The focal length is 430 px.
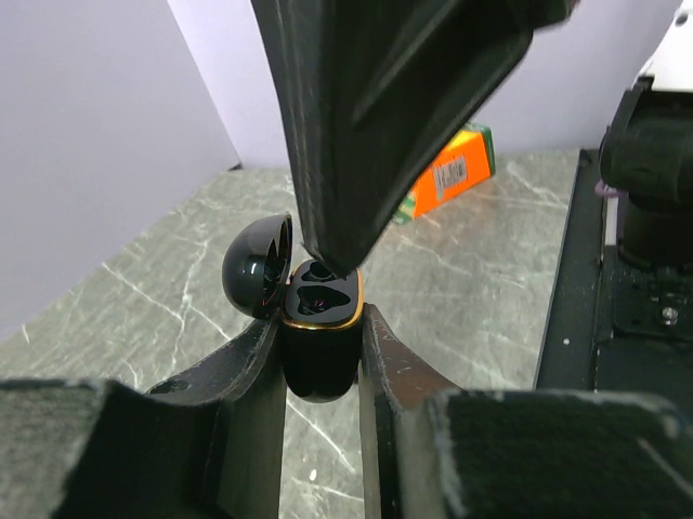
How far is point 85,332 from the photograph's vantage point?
56.8 centimetres

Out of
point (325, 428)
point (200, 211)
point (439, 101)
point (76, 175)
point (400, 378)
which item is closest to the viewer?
point (400, 378)

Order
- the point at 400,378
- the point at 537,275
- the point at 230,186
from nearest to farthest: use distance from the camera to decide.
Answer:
the point at 400,378
the point at 537,275
the point at 230,186

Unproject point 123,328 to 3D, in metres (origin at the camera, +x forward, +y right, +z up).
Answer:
(0.549, -0.288, -0.086)

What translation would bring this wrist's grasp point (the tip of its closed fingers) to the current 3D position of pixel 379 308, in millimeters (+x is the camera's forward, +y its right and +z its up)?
(287, 41, -30)

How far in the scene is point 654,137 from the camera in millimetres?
288

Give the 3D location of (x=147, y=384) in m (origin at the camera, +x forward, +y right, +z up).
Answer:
(0.447, -0.209, -0.130)

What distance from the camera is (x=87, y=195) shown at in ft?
2.29

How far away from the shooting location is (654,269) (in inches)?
13.94

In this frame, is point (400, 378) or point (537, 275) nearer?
point (400, 378)

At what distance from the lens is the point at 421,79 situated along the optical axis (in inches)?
3.99

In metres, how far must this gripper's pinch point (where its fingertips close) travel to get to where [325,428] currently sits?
0.23

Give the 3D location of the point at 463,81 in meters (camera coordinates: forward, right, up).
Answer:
(0.108, 0.030, 0.046)

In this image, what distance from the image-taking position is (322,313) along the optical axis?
121 mm

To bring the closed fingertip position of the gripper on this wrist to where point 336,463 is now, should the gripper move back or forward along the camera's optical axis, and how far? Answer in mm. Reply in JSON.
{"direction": "forward", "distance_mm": 166}

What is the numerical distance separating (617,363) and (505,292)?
0.374 feet

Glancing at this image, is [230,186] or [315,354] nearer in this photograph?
[315,354]

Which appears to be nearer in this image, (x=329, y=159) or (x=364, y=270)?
(x=329, y=159)

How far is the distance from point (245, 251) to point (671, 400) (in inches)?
12.12

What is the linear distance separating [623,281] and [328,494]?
29.6cm

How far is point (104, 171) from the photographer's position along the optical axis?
71.8 cm

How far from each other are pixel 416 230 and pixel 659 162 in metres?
0.27

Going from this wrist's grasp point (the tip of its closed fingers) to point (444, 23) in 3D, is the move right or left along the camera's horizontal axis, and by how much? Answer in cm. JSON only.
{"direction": "right", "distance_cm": 2.9}

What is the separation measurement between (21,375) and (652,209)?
0.71 m

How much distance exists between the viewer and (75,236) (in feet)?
2.27

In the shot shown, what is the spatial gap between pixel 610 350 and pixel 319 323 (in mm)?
295

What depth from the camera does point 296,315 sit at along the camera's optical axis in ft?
0.39
